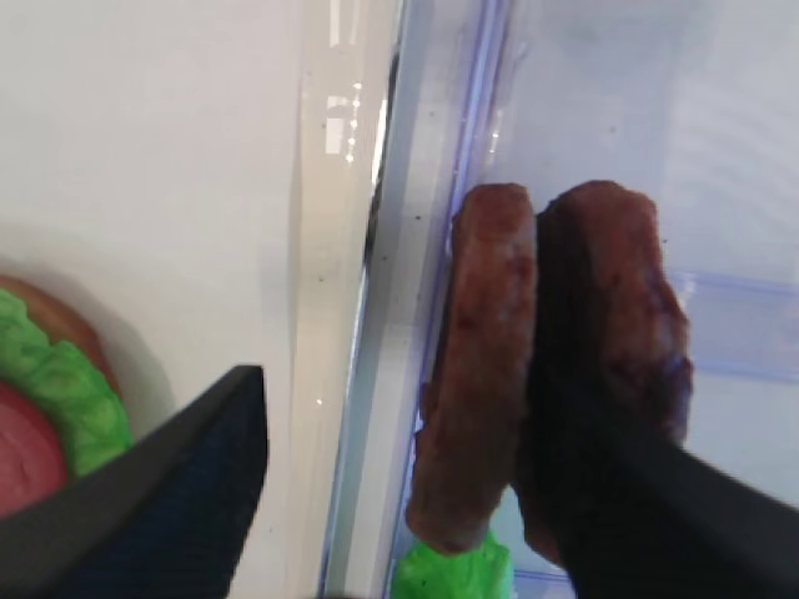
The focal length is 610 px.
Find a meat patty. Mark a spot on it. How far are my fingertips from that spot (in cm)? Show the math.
Where the fingertips would meet: pixel (400, 404), depth ≈ 12.2 cm
Meat patty: pixel (472, 402), depth ≈ 11.0 cm
Ahead = object depth - fingertip depth = 11.0 - 12.2 = -1.2 cm
Right of the fingertips ≈ 1.3 cm
Down from the fingertips ≈ -0.3 cm
Straight-line distance = sqrt(ahead^2 + right^2 + down^2) = sqrt((-1.2)^2 + 1.3^2 + (-0.3)^2) = 1.8 cm
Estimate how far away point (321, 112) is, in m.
0.181
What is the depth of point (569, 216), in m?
0.138
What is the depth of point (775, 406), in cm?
21.4
